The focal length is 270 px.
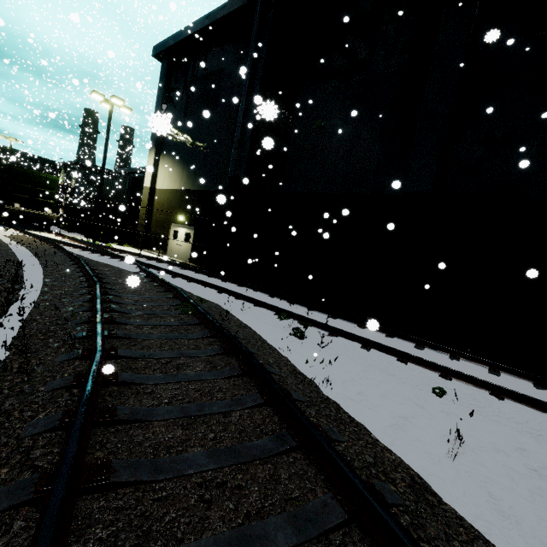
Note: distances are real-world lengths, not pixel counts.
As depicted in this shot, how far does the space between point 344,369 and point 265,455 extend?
318 cm

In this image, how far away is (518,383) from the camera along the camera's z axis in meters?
6.33

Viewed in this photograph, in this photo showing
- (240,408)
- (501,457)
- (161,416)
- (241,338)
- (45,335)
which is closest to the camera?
(161,416)

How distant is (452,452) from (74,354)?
5.02 m

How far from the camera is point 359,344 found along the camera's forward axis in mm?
6906

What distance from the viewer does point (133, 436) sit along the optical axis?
8.48ft

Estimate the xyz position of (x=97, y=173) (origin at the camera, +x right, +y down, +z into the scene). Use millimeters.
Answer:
(-47390, -26965, 73438)

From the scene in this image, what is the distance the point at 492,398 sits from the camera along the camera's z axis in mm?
5105

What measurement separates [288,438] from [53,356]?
10.9 feet

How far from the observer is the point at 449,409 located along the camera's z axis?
4582 millimetres

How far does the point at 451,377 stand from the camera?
571cm

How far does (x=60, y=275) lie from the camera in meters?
8.38

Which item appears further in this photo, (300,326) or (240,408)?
(300,326)

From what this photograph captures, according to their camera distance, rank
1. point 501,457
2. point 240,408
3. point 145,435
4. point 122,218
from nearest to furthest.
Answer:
point 145,435
point 240,408
point 501,457
point 122,218

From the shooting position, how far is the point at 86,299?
6195 millimetres

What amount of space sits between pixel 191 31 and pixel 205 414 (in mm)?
23662

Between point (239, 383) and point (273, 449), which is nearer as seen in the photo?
point (273, 449)

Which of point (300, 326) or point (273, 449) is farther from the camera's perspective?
point (300, 326)

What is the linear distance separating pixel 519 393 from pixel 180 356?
20.2ft

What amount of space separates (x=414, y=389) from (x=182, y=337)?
450 cm

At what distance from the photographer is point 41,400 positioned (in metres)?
2.83

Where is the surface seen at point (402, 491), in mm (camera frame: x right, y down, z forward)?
(1224, 2057, 2586)

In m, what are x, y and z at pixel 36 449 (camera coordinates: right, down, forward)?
(-1.94, 1.44, 2.24)
